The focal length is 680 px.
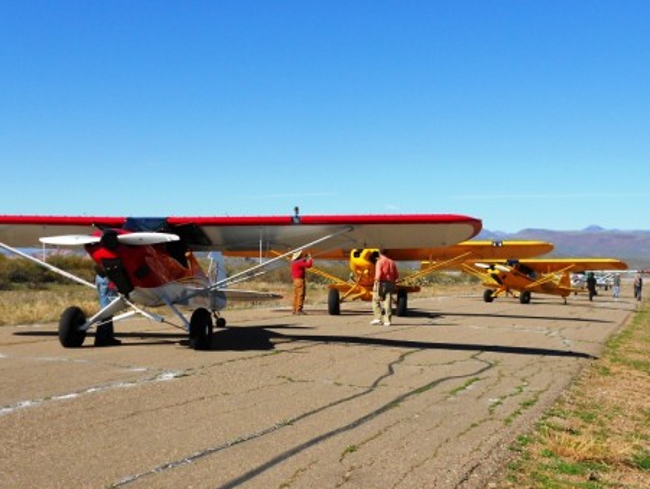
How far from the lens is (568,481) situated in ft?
15.9

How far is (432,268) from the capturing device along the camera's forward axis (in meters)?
25.9

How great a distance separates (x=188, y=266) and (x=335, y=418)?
730 centimetres

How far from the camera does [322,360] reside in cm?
1042

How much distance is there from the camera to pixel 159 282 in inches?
459

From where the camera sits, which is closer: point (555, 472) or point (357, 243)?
point (555, 472)

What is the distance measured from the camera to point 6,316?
1683 centimetres

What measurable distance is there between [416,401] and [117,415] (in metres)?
3.19

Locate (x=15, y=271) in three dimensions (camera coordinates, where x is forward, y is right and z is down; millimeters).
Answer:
(36523, -16889, 1463)

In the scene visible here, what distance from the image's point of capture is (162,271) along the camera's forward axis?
11761mm

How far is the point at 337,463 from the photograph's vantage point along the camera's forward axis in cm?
487

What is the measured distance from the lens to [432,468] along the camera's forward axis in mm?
4871

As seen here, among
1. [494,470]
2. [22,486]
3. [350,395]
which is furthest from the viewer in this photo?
[350,395]

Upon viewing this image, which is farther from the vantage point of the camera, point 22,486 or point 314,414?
point 314,414

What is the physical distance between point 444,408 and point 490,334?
9498mm

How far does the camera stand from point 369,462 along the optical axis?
16.2 ft

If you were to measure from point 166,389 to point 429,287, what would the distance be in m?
48.1

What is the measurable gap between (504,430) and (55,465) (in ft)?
12.7

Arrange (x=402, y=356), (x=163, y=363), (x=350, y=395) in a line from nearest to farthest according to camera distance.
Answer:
(x=350, y=395)
(x=163, y=363)
(x=402, y=356)

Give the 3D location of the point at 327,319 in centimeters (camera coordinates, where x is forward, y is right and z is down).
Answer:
(1969, 6, 218)

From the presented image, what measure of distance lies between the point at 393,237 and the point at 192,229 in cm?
389

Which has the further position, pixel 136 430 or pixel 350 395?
pixel 350 395

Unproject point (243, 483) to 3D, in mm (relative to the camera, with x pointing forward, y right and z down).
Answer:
(4318, -528, 1547)
